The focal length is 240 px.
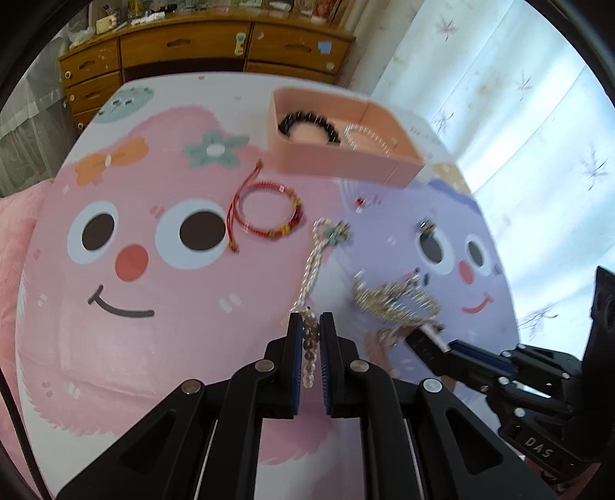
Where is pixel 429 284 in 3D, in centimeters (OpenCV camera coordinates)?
(13.3, 2.5, 23.1)

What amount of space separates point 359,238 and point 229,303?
0.446ft

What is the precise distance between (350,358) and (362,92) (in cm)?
70.5

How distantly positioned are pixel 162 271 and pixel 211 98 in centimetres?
27.0

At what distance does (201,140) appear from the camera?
9.03 inches

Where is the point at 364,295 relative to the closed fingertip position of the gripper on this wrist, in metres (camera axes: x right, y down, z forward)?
(0.050, -0.006, 0.066)

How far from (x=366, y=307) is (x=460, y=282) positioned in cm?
15.4

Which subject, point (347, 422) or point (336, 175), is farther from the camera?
point (336, 175)

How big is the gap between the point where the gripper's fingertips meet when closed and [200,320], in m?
0.084

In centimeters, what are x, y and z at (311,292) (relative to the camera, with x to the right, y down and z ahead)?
(0.5, 2.5, 19.3)

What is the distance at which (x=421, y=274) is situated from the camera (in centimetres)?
23.3

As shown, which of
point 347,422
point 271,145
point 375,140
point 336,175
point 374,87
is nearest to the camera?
point 347,422

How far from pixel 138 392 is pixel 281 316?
132mm

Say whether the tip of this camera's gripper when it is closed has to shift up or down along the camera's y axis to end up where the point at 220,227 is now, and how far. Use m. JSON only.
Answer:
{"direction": "up", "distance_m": 0.064}

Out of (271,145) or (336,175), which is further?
(336,175)

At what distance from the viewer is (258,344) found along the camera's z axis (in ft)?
0.542

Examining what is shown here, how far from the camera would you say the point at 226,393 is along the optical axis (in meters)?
0.065

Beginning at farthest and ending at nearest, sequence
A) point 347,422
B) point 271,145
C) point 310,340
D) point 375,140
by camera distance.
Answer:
1. point 375,140
2. point 271,145
3. point 347,422
4. point 310,340

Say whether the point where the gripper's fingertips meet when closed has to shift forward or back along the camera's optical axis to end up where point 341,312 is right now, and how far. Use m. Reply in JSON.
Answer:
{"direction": "forward", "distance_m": 0.062}

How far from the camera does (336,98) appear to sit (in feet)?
0.884

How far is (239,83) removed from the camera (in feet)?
0.992

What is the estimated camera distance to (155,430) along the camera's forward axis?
0.046 metres

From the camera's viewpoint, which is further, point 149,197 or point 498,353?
point 498,353

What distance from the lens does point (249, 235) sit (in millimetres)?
199

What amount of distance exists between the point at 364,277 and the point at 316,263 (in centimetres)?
4.7

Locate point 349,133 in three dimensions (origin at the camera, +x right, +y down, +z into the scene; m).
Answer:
(0.060, -0.178, 0.295)

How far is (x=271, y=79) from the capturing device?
33.0cm
